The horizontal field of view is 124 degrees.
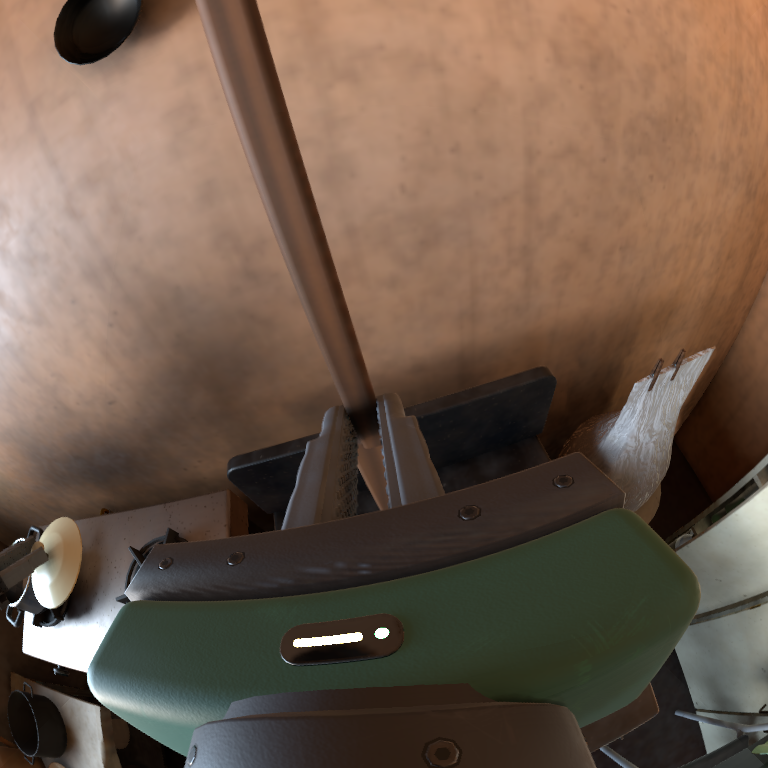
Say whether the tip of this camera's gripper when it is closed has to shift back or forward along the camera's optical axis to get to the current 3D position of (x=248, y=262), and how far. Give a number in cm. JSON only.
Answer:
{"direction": "forward", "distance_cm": 21.7}

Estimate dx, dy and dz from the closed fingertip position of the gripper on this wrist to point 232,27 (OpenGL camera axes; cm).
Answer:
(-3.1, 11.3, 13.1)

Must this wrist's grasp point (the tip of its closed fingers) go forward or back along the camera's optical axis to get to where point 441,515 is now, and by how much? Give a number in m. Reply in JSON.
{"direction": "back", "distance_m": 0.118}

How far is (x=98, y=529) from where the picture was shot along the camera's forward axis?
22.82 inches

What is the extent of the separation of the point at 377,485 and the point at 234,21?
24.6 centimetres

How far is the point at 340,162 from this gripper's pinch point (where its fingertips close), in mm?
311

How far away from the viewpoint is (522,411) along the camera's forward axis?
536 mm

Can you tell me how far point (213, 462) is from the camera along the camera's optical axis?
0.665 metres

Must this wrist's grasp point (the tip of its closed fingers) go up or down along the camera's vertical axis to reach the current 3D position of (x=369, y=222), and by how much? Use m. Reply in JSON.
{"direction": "up", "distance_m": 0.216}

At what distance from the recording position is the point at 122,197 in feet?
0.956

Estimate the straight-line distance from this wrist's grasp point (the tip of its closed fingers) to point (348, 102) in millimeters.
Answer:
336

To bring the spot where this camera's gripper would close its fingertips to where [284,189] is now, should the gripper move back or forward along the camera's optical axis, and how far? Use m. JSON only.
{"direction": "back", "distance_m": 0.092}

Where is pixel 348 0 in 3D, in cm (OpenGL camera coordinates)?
(-3.6, 38.4, -20.3)

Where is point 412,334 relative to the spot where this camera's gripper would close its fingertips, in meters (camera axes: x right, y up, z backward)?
(0.053, 0.096, -0.361)

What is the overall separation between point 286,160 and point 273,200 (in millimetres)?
13

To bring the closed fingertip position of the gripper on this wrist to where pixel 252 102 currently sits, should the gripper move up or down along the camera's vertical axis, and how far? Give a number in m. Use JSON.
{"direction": "up", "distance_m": 0.097}

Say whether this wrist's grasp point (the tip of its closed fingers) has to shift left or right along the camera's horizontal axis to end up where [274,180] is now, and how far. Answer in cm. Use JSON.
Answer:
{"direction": "left", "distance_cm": 2.4}

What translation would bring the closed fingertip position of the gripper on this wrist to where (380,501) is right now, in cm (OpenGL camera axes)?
(0.6, -6.8, -6.8)

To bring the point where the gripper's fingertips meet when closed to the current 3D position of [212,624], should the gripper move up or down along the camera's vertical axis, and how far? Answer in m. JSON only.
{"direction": "down", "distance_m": 0.023}
